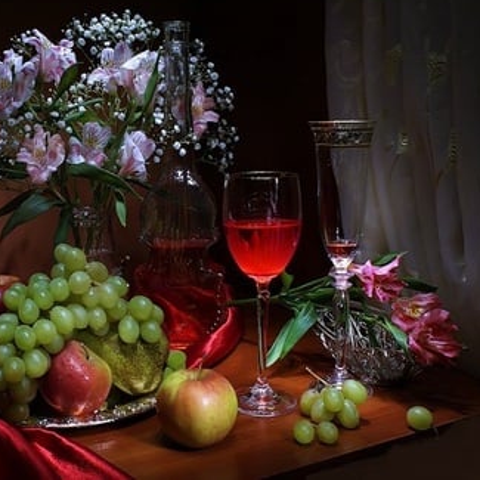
Prompt: how long is the thing, the wine glass near (341, 214)
Response: 0.242 meters

Prompt: Out of the silver platter and the bouquet of flowers near (79, 120), which is closer in?
Response: the silver platter

Prompt: Give the depth of the green grape bunch near (58, 324) relative to the camera.
Response: 1.074 meters

